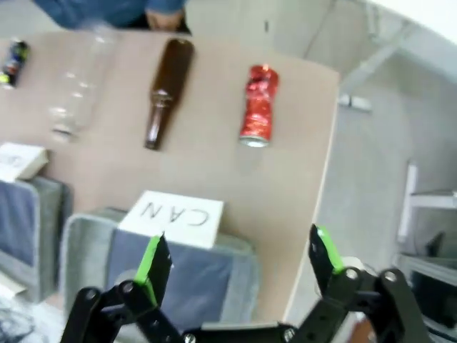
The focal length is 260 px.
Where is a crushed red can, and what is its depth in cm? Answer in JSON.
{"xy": [257, 107], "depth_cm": 39.2}
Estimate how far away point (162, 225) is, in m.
0.33
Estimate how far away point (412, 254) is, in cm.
119.6
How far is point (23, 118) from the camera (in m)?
0.43
